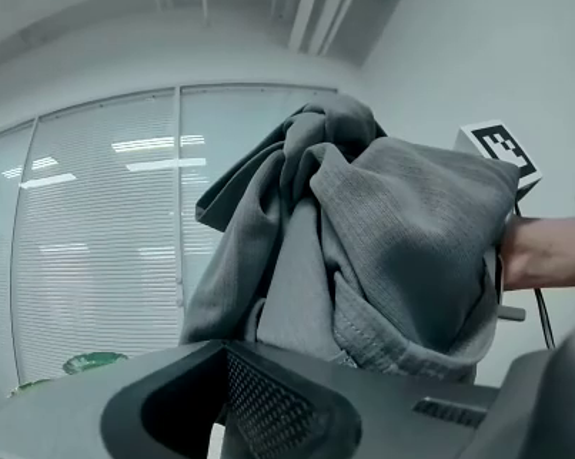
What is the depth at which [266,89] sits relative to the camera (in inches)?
50.09

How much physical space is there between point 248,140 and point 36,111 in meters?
1.61

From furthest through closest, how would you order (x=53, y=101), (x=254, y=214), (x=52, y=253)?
(x=53, y=101), (x=52, y=253), (x=254, y=214)

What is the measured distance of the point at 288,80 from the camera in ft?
4.32

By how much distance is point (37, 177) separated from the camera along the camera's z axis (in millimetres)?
721

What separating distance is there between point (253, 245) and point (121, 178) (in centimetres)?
117.4

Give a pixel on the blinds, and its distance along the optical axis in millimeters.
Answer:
[100,257], 792 millimeters

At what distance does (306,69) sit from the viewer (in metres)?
1.39

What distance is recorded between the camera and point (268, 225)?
0.13 meters

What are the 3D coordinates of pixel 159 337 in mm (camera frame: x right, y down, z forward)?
(-575, 517, 814)

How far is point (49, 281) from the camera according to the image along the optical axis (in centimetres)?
66.6

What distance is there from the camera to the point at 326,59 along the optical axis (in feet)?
4.83

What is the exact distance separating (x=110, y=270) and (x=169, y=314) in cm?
37.5

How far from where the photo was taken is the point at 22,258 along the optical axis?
2.021 feet

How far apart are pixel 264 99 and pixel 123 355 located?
4.848ft

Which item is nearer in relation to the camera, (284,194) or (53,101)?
(284,194)

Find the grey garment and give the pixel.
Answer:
(393, 243)

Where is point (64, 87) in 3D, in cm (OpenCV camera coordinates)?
(-150.5, -110.0, 84.9)
